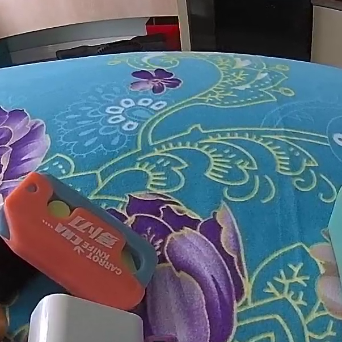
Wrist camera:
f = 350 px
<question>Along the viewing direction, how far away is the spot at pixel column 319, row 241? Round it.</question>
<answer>7 inches.</answer>
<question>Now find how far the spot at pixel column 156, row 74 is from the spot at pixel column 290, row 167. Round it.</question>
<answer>6 inches.</answer>
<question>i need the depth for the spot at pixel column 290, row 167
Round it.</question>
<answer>8 inches.</answer>
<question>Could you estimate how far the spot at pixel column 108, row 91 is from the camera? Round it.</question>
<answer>11 inches.</answer>
